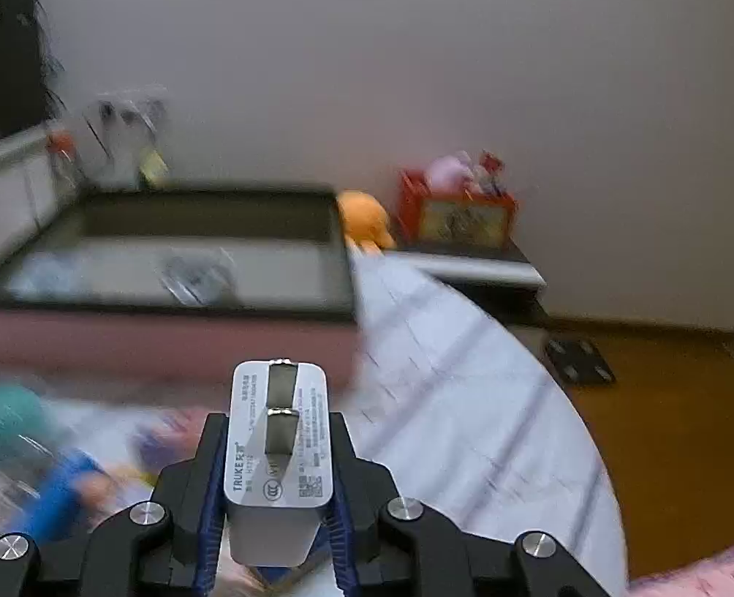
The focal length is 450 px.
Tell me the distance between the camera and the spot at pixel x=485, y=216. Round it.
1.3 metres.
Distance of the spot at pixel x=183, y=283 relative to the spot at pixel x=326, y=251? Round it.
0.2 metres.
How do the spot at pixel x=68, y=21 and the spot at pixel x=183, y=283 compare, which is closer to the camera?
The spot at pixel x=183, y=283.
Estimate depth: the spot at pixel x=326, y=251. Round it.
0.4 metres.
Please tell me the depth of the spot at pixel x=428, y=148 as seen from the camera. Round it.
1.4 metres.
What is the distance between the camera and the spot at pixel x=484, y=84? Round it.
1.3 metres.
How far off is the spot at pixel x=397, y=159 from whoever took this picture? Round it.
1.4 metres.
